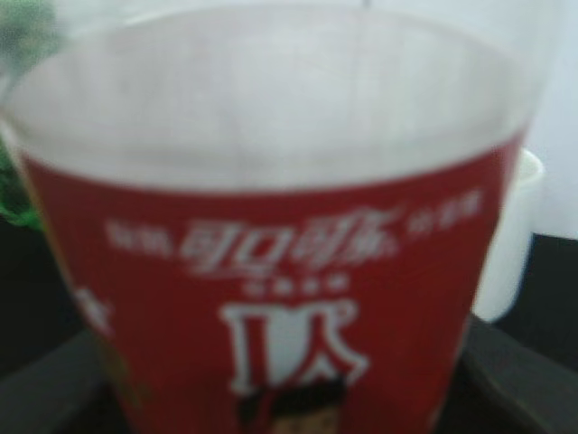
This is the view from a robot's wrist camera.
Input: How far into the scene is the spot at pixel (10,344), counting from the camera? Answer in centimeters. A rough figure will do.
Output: About 30 cm.
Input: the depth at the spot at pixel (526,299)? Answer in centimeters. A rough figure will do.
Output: About 32 cm.
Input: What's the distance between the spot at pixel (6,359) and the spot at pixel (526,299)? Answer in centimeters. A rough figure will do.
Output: About 35 cm.
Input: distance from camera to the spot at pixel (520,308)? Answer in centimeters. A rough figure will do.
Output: About 31 cm.
